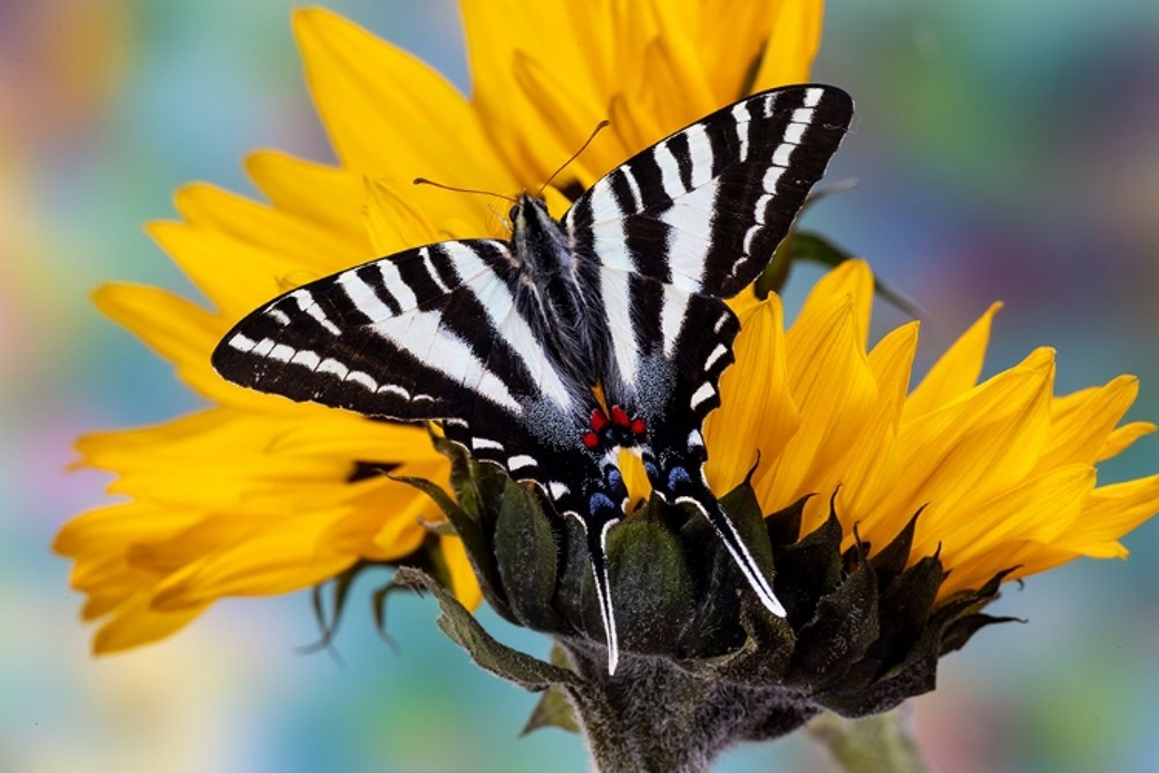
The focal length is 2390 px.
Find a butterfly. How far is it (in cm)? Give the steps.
Location: (569, 322)
Endpoints: (226, 377), (847, 127)
Apparent size = √((847 − 226)² + (377 − 127)²) = 669 px
Actual size ≈ 7.1 cm
Distance from the camera = focal length × actual size ÷ apparent size = 2390 × 7.1 ÷ 669 = 25.4 cm
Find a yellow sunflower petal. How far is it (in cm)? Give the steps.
Location: (819, 402)
Endpoints: (807, 529), (847, 294)
Apparent size = √((847 − 807)² + (529 − 294)²) = 238 px
Actual size ≈ 2.4 cm
Distance from the camera = focal length × actual size ÷ apparent size = 2390 × 2.4 ÷ 238 = 24.1 cm
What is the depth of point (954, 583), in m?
0.248
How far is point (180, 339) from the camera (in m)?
0.302
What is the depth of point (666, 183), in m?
0.254
